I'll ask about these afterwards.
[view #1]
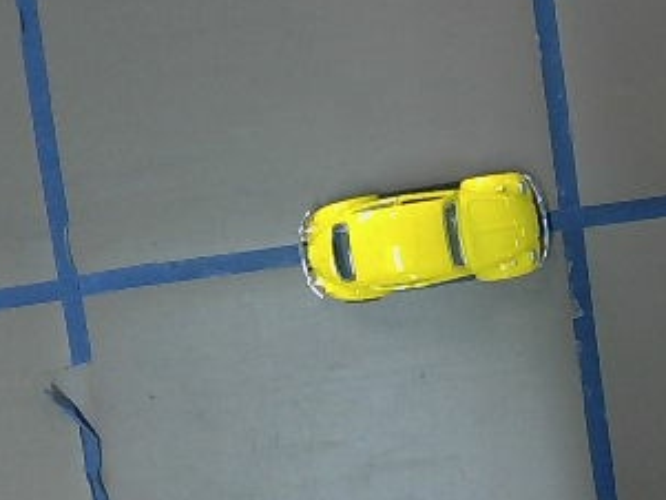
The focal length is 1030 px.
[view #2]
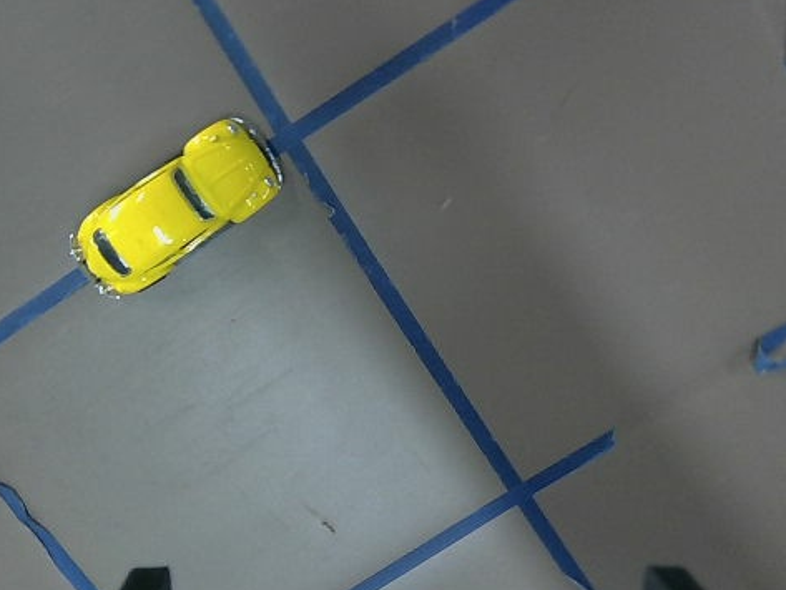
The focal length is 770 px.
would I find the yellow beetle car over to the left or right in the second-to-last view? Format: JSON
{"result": "right"}
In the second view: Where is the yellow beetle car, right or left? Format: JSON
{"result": "left"}
